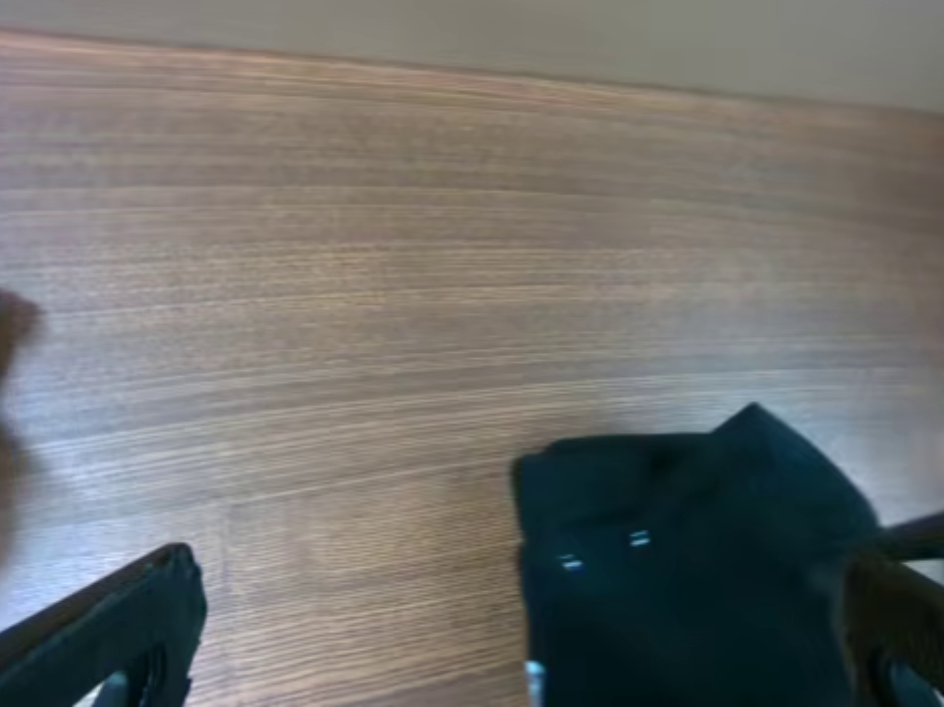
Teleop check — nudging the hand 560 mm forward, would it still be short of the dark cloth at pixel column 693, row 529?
No.

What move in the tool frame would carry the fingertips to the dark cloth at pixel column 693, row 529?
Right 10.4 cm / down 20.2 cm / forward 23.6 cm.

